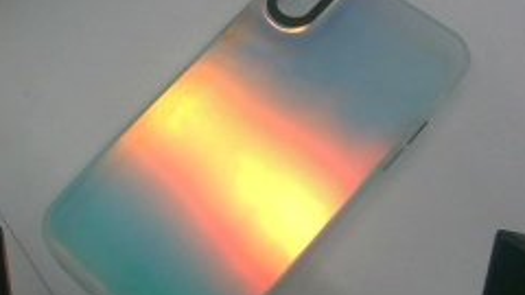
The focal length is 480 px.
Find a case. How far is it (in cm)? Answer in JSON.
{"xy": [261, 160], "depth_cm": 16.5}
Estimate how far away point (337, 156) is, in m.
0.164
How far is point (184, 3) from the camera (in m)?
0.183
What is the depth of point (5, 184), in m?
0.170
